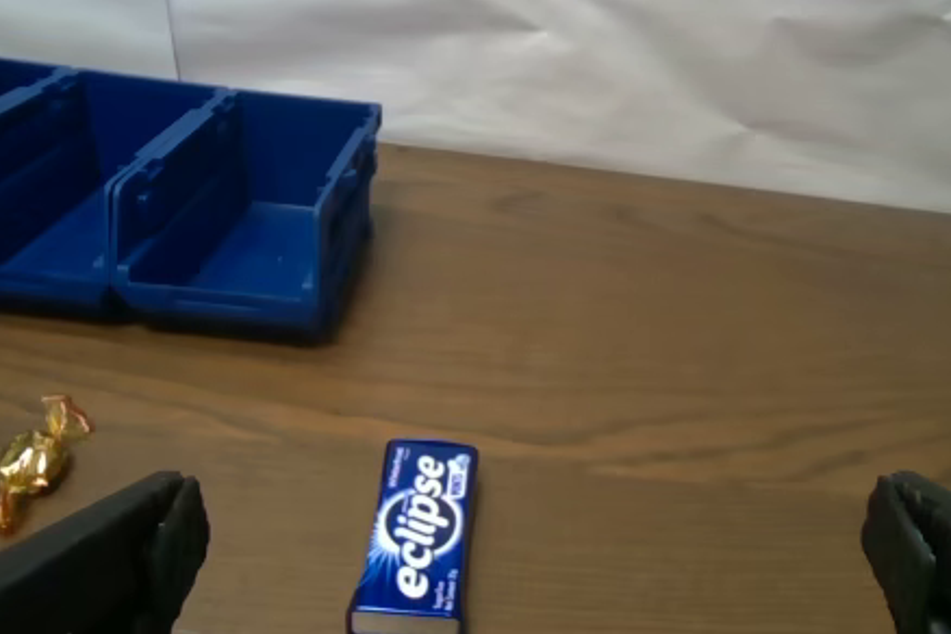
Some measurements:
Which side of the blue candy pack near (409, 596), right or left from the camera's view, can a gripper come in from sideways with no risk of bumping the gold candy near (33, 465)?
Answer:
Right.
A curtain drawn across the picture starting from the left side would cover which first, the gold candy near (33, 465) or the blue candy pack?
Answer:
The gold candy.
